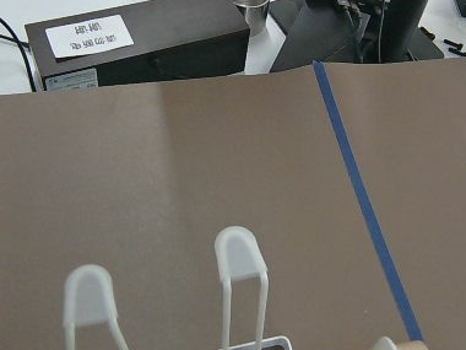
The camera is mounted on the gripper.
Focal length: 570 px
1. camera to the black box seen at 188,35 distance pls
24.1 in
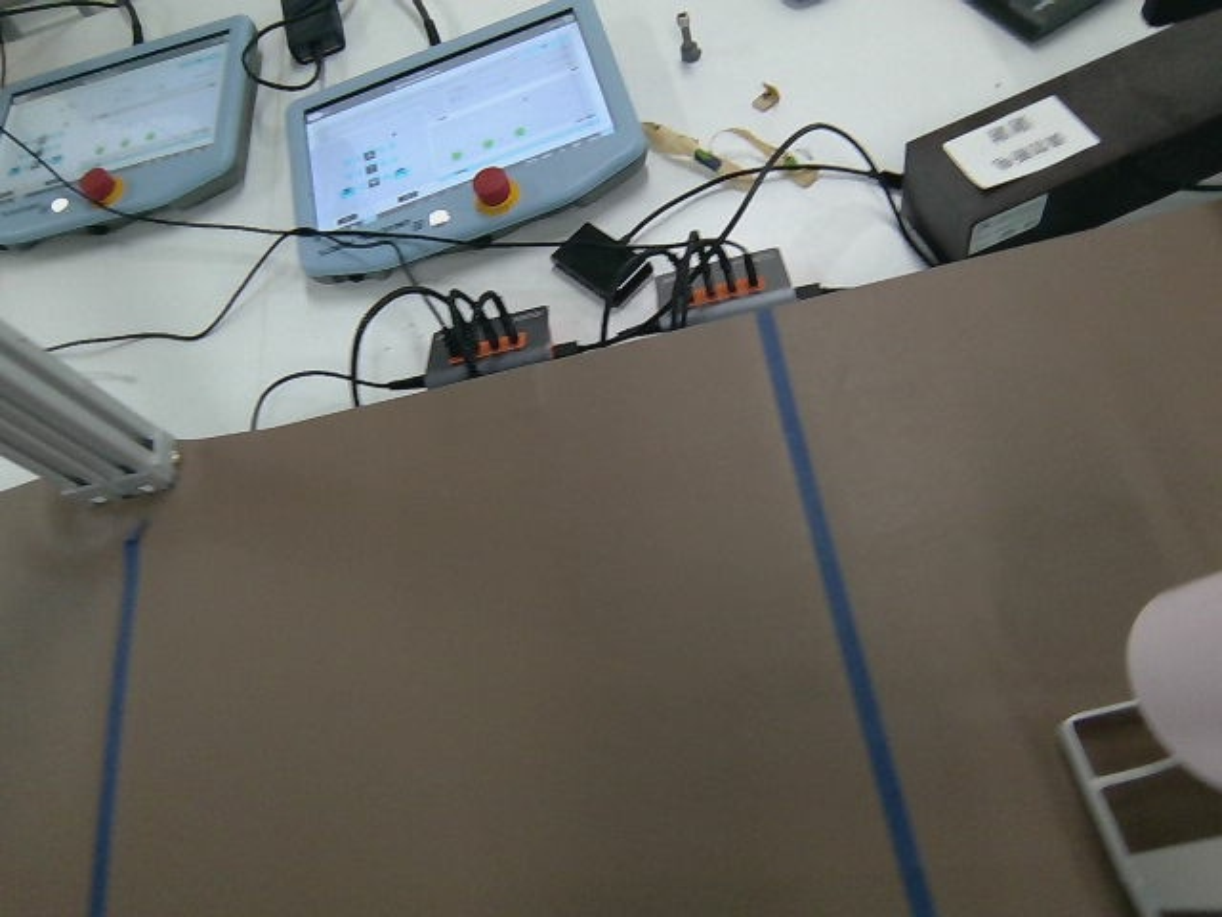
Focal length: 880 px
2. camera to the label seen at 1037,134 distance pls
22.1 in
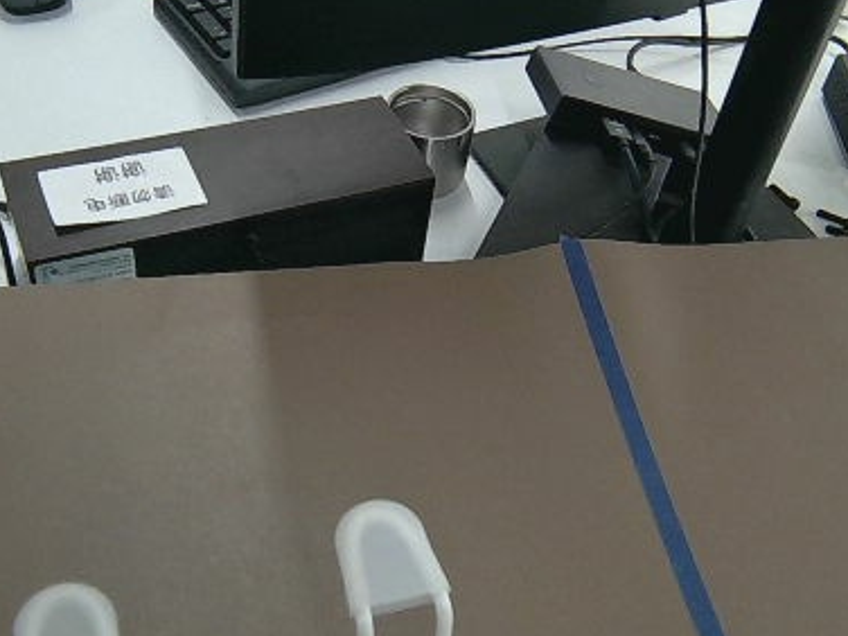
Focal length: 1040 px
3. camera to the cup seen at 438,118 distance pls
26.5 in
